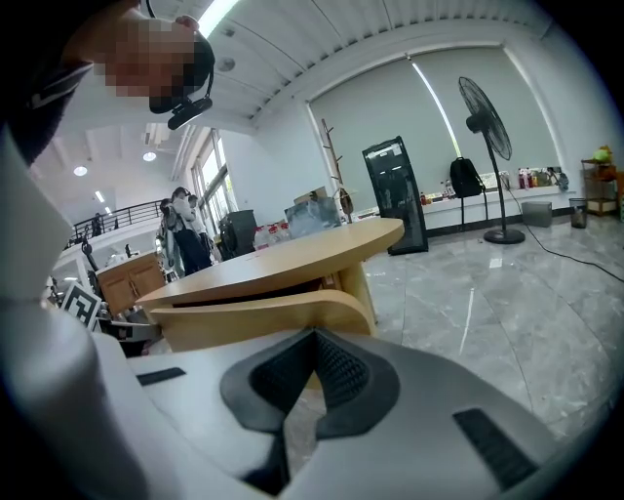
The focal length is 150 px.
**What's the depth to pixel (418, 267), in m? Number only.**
0.963

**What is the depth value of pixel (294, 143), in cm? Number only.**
209.0

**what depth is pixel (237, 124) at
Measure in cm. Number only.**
200.1

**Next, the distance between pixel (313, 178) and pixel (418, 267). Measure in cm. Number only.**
189.7

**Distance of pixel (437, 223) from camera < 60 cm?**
no

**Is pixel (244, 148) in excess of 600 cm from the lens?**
no

